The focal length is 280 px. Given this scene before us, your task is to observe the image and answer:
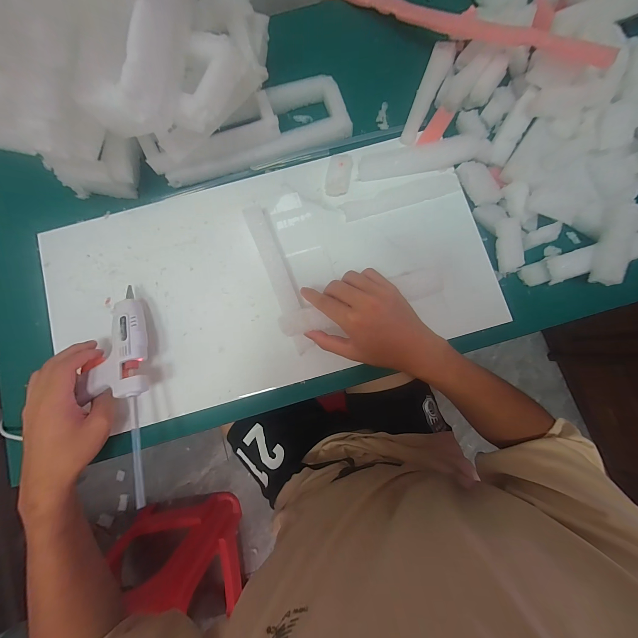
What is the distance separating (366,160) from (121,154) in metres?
0.315

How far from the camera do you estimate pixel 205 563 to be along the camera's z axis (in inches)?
31.40

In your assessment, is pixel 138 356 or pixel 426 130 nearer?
pixel 138 356

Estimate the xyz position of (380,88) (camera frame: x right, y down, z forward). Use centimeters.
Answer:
(9.3, -35.2, 42.4)

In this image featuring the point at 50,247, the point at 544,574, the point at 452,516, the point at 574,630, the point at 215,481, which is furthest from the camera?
the point at 215,481

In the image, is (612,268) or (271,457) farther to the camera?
(271,457)

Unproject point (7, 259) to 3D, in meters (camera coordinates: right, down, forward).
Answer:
(-0.470, -0.090, 0.419)

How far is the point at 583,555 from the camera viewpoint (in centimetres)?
19.6

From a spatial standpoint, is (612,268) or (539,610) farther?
(612,268)

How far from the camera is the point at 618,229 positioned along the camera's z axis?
350 millimetres

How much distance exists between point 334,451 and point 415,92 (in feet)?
1.898

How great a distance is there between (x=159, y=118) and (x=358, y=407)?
0.523 meters

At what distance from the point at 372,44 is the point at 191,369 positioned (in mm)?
557

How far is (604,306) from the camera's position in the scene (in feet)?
1.251

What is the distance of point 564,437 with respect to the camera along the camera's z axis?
0.308 m

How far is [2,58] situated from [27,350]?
37.8 cm

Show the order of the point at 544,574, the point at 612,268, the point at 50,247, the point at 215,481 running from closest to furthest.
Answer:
the point at 544,574, the point at 612,268, the point at 50,247, the point at 215,481

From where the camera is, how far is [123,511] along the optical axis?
107.2 centimetres

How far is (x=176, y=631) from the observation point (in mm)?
291

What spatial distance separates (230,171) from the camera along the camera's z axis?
1.348ft

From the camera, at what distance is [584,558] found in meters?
0.193

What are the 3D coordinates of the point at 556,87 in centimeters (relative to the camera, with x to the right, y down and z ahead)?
(30.9, -30.2, 36.1)

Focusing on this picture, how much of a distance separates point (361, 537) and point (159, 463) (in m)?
1.106
